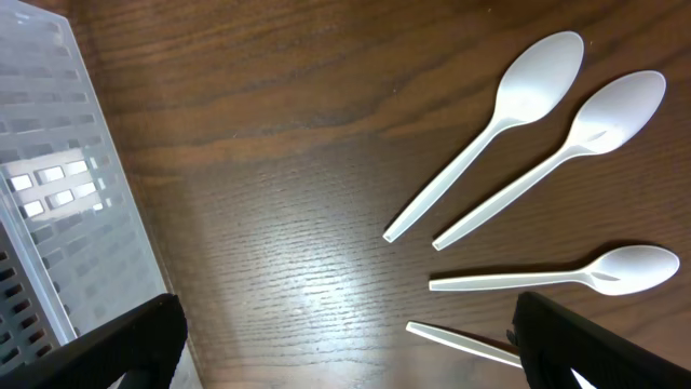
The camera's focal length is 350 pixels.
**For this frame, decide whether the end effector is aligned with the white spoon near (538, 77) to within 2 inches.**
nope

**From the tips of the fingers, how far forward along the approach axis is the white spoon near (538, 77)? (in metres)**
0.144

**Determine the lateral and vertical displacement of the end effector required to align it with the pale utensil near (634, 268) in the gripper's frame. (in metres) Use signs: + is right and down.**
[0.197, 0.073]

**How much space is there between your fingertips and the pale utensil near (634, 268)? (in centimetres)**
24.3

